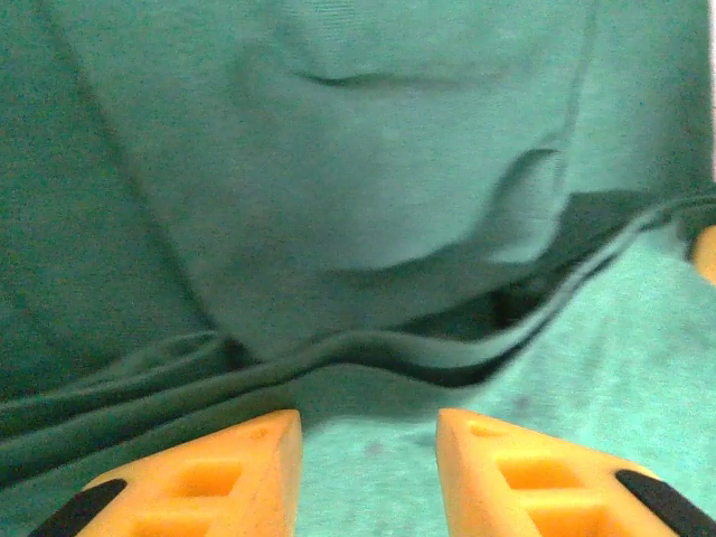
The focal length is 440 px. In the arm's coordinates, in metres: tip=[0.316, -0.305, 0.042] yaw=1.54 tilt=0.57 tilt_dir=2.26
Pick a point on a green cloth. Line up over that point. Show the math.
Green cloth: at (260, 196)
Where the gripper would land: (359, 418)
Error right in the picture: about -0.018 m
Error up in the picture: about 0.050 m
Picture right, in the arm's axes = (cos(yaw), sin(yaw)) = (cos(1.54), sin(1.54)) = (0.031, 1.000)
Picture up, in the arm's axes = (-sin(yaw), cos(yaw)) = (-1.000, 0.031)
Move = error right * picture right + error up * picture up = -0.018 * (0.031, 1.000) + 0.050 * (-1.000, 0.031) = (-0.051, -0.016) m
New position = tip + move = (0.316, -0.305) + (-0.051, -0.016) = (0.265, -0.321) m
Distance to move = sqrt((-0.051)^2 + (-0.016)^2) = 0.053 m
Already lined up (within 0.02 m)? 0.053 >= 0.02, so no
